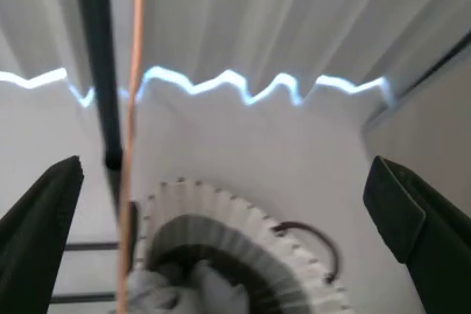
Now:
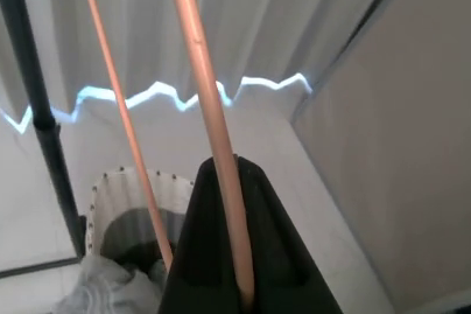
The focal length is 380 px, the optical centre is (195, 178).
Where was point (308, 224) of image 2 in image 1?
[360, 247]
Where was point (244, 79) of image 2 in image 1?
[320, 79]
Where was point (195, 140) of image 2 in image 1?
[256, 138]
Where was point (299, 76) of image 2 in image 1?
[380, 81]
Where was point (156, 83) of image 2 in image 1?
[227, 71]
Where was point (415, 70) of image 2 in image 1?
out of view
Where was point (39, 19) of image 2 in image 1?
out of view
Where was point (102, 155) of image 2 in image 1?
[159, 141]
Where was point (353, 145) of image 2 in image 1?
[429, 174]
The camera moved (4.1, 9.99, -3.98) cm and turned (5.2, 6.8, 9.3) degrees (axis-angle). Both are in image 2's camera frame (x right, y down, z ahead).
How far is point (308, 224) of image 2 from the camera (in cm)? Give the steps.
Match in image 1: (360, 247)
Lens distortion: small
With the camera's turn undone = (360, 247) rotated by (-5.2, -6.8, -9.3) degrees = (323, 256)
Shift in y = 256 - 224 = 32 px
Pixels from centre = 256 - 178 = 78 px
Depth = (focal length × move down - pixels from centre × move ahead) / shift = (380 × 9.99 - 78 × (-3.98)) / 32 = (3796.2 - (-310.44)) / 32 = 4106.64 / 32 = 128.3 cm
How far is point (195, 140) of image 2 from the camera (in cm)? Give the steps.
Match in image 1: (256, 138)
Lens distortion: small
With the camera's turn undone = (256, 138) rotated by (-5.2, -6.8, -9.3) degrees = (206, 167)
Shift in y = 167 - 140 = 27 px
Pixels from centre = 167 - 178 = -11 px
Depth = (focal length × move down - pixels from centre × move ahead) / shift = (380 × 9.99 - (-11) × (-3.98)) / 27 = (3796.2 - 43.78) / 27 = 3752.42 / 27 = 139.0 cm
